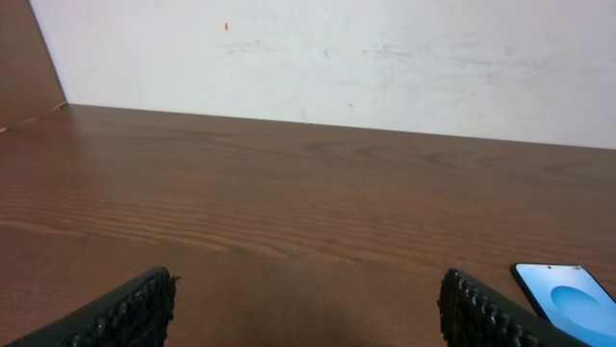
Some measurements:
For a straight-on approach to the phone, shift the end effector 0.242 meters to the right and 0.159 meters down.
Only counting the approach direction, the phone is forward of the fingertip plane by 0.139 meters.
